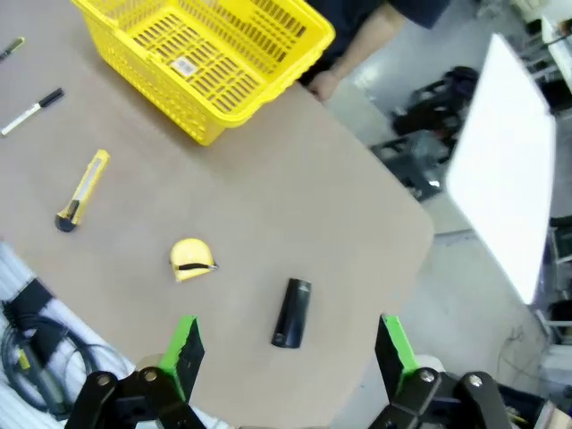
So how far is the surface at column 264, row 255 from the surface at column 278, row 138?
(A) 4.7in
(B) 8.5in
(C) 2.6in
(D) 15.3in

B

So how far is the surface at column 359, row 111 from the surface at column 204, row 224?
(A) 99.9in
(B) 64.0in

B

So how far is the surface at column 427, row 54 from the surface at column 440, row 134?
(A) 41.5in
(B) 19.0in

A

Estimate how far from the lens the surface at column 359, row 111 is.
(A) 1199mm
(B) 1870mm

B

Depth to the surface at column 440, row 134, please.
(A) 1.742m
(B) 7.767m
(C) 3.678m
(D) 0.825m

A

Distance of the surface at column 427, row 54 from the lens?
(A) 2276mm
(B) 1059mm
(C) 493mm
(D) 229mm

A

